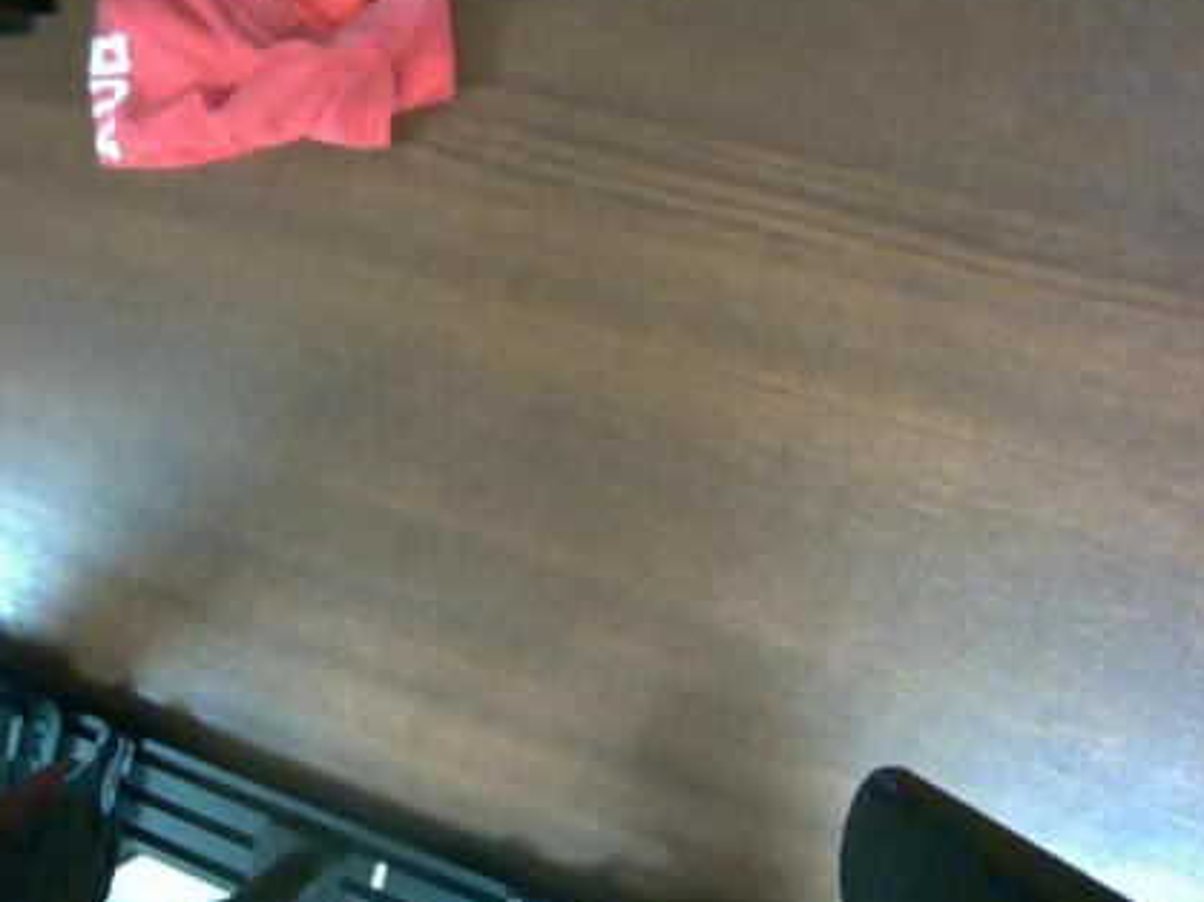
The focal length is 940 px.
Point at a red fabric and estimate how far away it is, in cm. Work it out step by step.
Position in the image: (262, 53)
Endpoints: (90, 61), (452, 61)
Size in pixels = 452 - 90 = 362 px
True size ≈ 18.8 cm
Depth = focal length * true size / size in pixels = 940 * 18.8 / 362 = 48.8 cm
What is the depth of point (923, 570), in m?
0.405
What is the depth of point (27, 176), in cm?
53.9
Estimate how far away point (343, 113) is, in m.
0.442
